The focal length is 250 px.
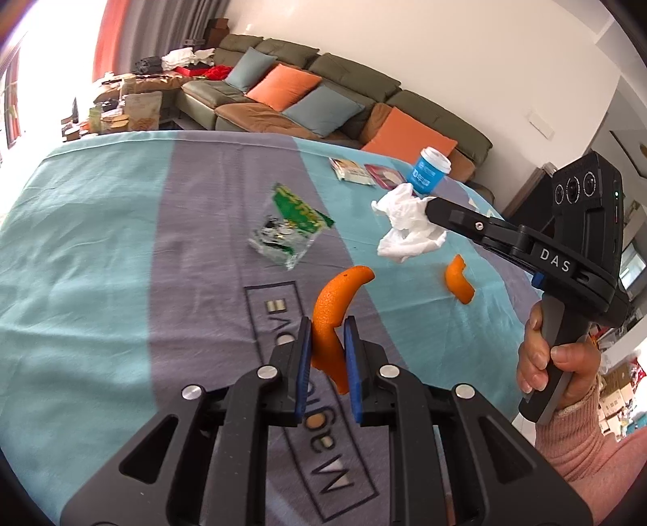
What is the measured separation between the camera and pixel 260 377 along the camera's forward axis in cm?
7.2

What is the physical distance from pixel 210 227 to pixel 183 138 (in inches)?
5.86

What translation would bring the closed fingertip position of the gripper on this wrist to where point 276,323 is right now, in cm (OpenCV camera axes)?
(-3.0, 0.4, 1.5)

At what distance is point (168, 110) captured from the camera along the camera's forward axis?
5.030 feet

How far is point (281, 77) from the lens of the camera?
1350 millimetres

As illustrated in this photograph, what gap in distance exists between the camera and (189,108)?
1424mm

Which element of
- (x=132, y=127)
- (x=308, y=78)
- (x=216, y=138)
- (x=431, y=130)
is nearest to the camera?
(x=216, y=138)

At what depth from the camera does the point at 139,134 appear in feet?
0.661

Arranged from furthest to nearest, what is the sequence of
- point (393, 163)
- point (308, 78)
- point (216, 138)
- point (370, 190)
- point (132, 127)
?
point (308, 78) → point (132, 127) → point (393, 163) → point (370, 190) → point (216, 138)

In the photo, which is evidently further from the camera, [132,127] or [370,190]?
[132,127]

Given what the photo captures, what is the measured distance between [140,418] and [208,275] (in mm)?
99

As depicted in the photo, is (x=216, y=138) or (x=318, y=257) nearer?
(x=318, y=257)

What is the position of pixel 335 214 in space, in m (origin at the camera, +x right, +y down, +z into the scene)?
(0.009, -0.044, 0.243)

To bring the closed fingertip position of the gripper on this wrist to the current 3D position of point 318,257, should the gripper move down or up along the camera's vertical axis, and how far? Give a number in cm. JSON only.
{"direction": "up", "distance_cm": 3.6}

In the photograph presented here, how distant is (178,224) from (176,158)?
0.100 metres

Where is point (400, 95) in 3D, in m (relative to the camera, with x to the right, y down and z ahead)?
(0.455, -1.006, 1.242)

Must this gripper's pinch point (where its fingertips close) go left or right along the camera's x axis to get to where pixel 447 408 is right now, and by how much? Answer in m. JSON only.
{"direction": "right", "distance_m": 0.038}

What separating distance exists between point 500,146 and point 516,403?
59.73 inches

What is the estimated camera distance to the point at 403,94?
1237 mm

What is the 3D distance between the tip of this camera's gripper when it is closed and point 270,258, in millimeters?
70

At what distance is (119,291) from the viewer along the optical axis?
112 mm

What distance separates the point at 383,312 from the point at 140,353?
0.166 m

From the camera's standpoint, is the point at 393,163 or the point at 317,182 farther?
the point at 393,163

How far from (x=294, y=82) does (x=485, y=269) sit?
5.344 ft

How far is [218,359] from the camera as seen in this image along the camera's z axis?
116mm

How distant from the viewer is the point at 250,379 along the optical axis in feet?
0.233

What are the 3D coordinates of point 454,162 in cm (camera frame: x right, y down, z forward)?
(67.7, -51.1, 111.8)
